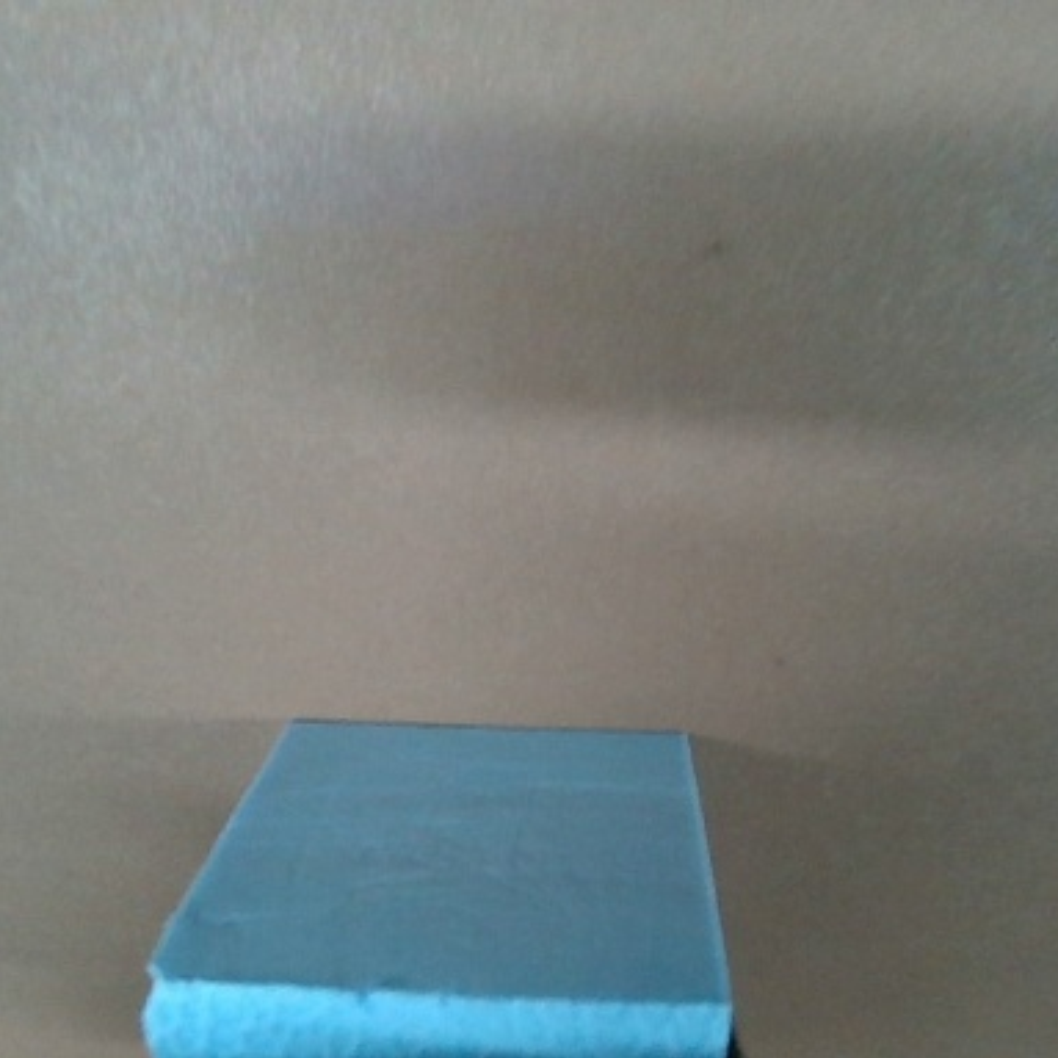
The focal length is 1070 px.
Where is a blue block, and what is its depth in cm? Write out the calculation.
Pixel: (437, 1009)
Opposite edges: (147, 1024), (727, 1024)
Apparent size = 727 - 147 = 580 px
Actual size ≈ 6.2 cm
Distance = focal length * actual size / apparent size = 1070 * 6.2 / 580 = 11.4 cm
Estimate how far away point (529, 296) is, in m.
0.135
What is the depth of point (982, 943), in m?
0.167
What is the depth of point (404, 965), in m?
0.117
